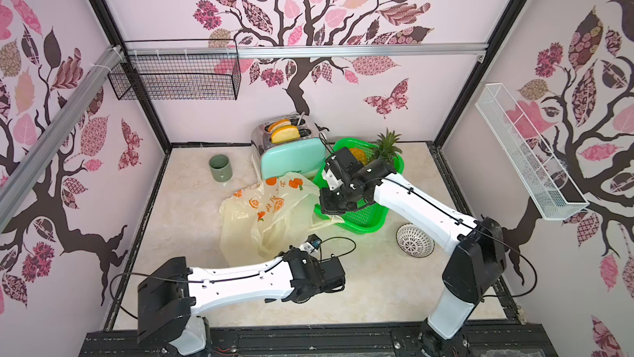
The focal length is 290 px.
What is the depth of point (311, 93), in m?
1.091
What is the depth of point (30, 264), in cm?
62.2
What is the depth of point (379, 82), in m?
1.057
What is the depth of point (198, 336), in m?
0.585
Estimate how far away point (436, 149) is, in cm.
125.5
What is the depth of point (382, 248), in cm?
93.3
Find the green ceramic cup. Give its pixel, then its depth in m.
(219, 165), 1.080 m
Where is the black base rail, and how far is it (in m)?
(283, 347), 0.763 m
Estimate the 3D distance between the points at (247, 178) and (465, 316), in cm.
79.8
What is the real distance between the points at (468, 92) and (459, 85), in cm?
5.5
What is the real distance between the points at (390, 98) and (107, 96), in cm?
97.7
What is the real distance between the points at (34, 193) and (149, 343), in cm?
45.5
